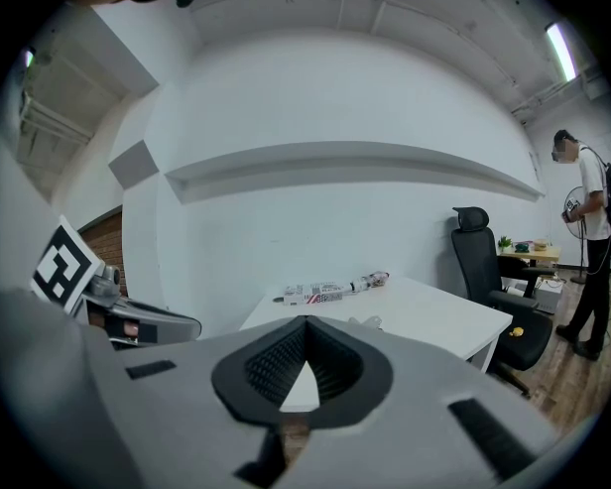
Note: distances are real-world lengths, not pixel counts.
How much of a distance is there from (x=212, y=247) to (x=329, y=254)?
26.19 inches

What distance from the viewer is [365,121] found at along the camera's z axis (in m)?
0.62

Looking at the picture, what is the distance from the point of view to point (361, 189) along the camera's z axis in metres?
0.80

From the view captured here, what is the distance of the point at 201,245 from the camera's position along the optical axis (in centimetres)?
78.0

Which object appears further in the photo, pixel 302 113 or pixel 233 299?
pixel 233 299

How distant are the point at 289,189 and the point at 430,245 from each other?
95.5cm

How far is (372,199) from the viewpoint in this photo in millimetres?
796

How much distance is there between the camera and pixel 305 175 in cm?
78.8

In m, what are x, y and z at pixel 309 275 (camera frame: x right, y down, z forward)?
(0.024, 0.165, 0.793)

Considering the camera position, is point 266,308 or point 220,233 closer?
point 266,308

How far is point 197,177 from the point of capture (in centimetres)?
75.7

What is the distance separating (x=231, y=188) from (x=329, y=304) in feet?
2.61

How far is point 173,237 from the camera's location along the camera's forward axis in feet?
2.29

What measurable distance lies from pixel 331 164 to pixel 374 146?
0.833 feet

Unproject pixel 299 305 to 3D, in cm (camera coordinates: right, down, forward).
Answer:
(-2.8, 26.0, 61.4)

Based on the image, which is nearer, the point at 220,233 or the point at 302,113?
the point at 302,113

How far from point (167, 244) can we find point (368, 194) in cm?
116.7

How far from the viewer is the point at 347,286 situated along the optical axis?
695 mm

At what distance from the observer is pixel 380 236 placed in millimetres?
798

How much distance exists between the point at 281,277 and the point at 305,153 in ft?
2.22

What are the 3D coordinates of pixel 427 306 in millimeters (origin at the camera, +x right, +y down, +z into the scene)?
(427, 219, 415)
